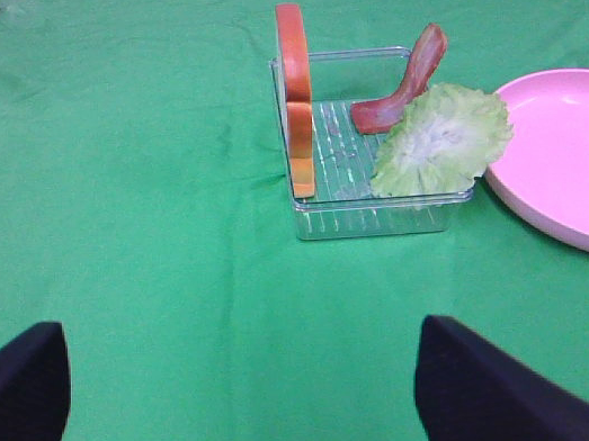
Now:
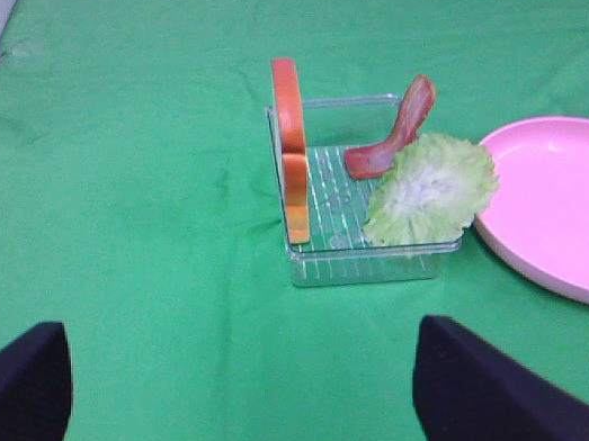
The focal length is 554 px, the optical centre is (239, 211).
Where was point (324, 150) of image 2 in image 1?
[330, 104]
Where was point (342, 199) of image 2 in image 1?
[349, 154]
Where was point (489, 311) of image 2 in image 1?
[500, 264]
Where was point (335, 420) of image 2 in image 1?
[340, 372]
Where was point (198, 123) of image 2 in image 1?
[199, 78]
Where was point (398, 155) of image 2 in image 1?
[407, 108]
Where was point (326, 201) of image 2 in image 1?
[331, 156]
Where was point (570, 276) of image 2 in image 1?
[584, 228]
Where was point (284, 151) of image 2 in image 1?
[289, 100]
